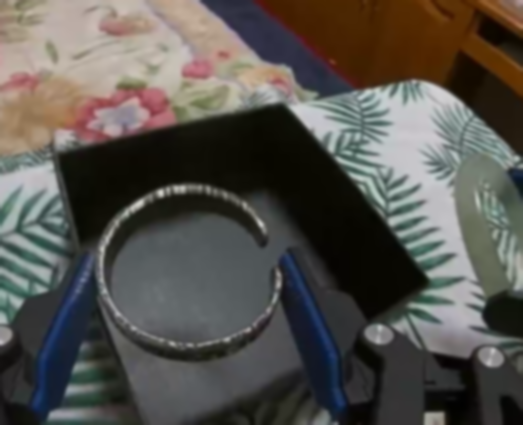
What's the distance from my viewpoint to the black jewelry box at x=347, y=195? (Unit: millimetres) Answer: 196 mm
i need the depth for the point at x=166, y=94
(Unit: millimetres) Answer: 725 mm
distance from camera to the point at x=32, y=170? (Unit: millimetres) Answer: 214 mm
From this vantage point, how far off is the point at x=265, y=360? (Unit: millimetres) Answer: 180 mm
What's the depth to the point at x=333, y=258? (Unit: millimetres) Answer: 217 mm
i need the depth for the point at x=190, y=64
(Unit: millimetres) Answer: 817 mm
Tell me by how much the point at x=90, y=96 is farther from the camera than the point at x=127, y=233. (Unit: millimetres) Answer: 554 mm
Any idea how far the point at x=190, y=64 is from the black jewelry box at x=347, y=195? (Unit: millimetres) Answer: 722 mm
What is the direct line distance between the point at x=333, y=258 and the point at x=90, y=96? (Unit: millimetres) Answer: 639 mm
